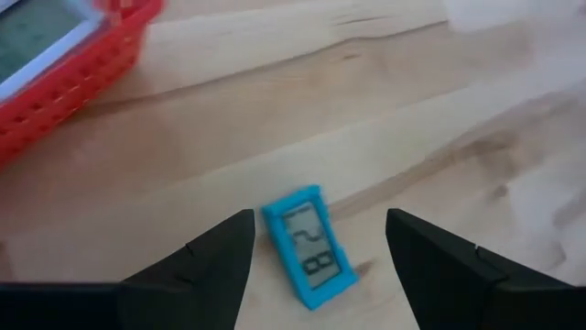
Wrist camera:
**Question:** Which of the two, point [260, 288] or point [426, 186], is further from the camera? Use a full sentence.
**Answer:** In terms of distance to the camera, between point [260, 288] and point [426, 186] the larger belongs to point [426, 186].

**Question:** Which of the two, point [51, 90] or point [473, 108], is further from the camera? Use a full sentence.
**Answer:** In terms of distance to the camera, between point [51, 90] and point [473, 108] the larger belongs to point [473, 108].

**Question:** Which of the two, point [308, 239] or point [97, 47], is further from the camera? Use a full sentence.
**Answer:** In terms of distance to the camera, between point [308, 239] and point [97, 47] the larger belongs to point [308, 239].

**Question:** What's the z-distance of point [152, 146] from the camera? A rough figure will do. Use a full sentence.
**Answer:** The camera sees point [152, 146] at a depth of 16 cm.

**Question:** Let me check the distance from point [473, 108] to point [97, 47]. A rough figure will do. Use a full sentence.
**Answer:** In the real scene, point [473, 108] and point [97, 47] are separated by 26 cm, point to point.

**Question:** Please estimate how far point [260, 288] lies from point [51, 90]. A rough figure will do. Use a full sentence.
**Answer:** As the crow flies, point [260, 288] to point [51, 90] is 13 cm.

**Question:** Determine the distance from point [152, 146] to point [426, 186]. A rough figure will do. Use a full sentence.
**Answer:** A string stretched from point [152, 146] to point [426, 186] would measure 18 cm.

